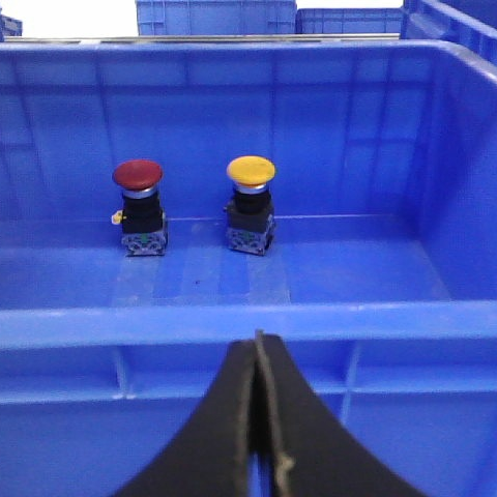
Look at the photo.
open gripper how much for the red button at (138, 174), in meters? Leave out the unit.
0.037
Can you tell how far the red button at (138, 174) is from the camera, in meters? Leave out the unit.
0.387
